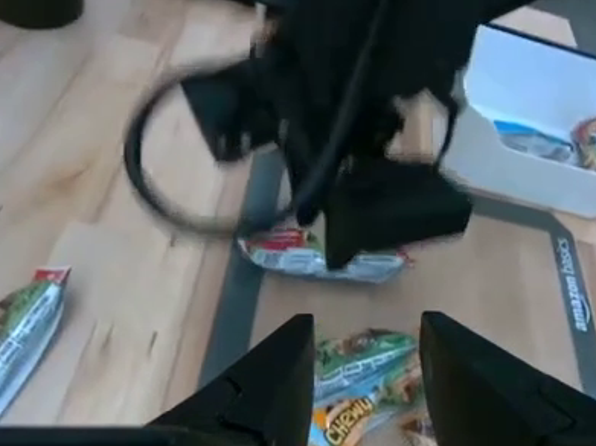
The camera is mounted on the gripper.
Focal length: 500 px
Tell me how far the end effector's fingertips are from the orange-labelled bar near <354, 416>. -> 193mm.
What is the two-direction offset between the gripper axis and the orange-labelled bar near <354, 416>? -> Right: 6mm, down: 132mm.
